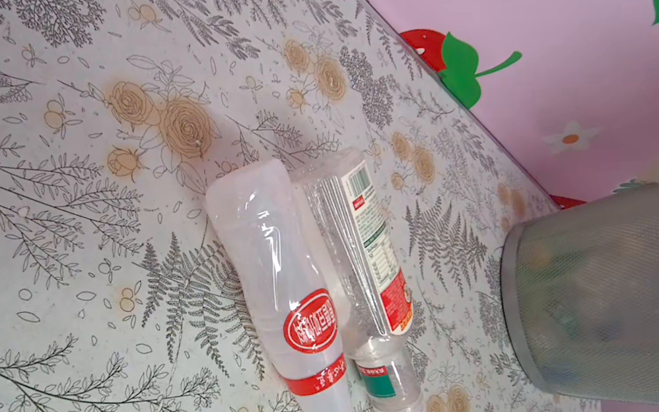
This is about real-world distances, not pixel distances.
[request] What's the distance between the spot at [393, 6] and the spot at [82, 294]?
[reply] ~458 millimeters
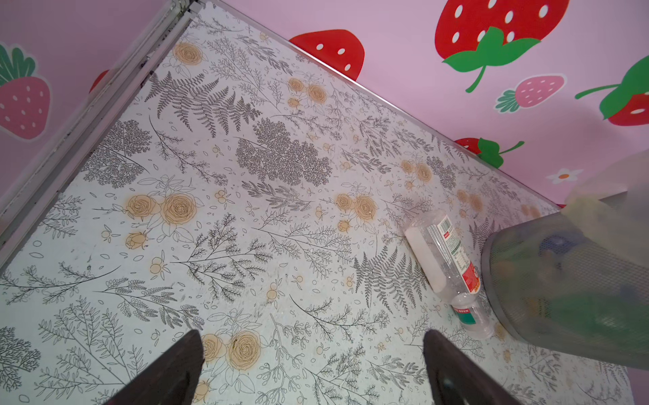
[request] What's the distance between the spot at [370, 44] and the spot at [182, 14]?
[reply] ~336 millimeters
